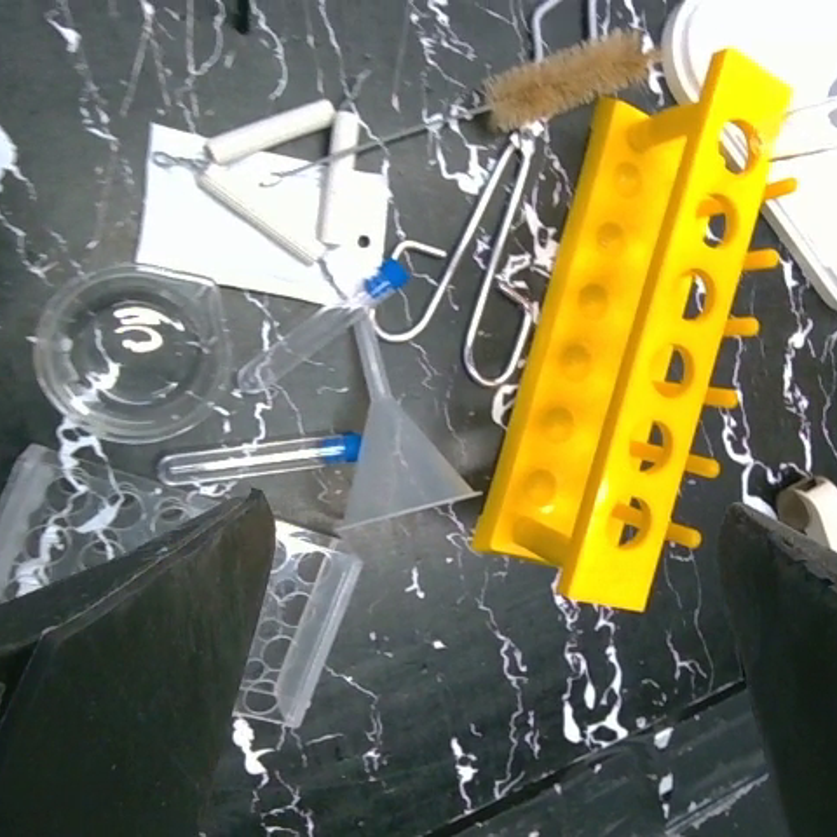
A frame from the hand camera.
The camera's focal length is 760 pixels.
To slide the white triangle to the horizontal centre of the photo, which way should it move, right or left?
A. right
B. left
Answer:
A.
Would turning the camera left swing it away from or toward the white triangle?
A. toward
B. away from
Answer:
A.
